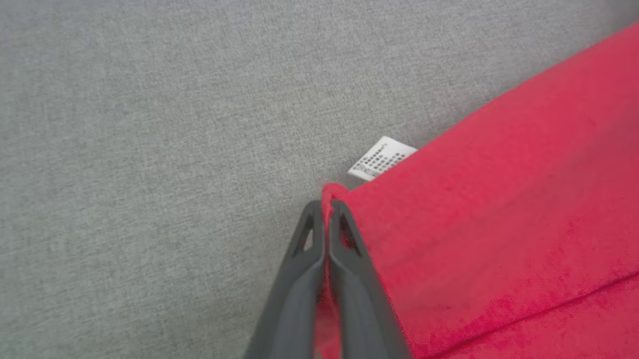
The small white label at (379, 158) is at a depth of 6.7 in.
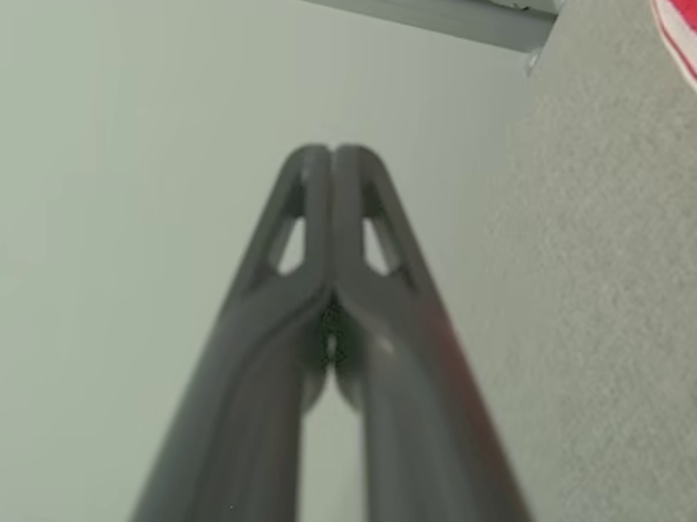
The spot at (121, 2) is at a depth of 29.0 in.
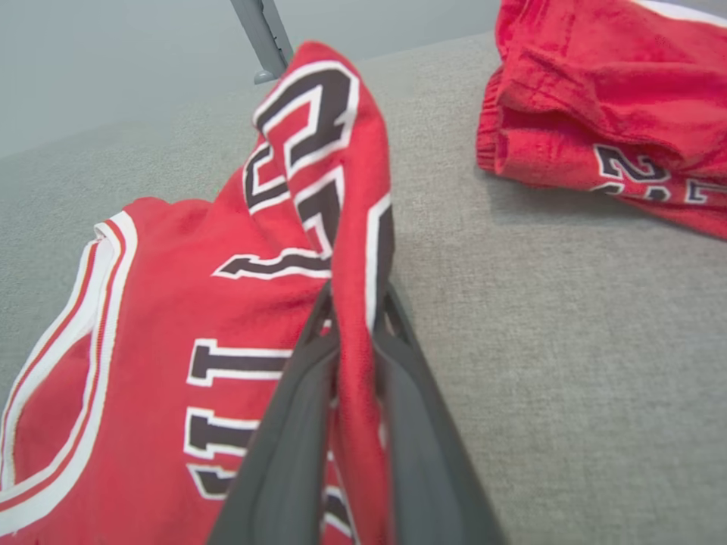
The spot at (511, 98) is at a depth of 6.0 in.
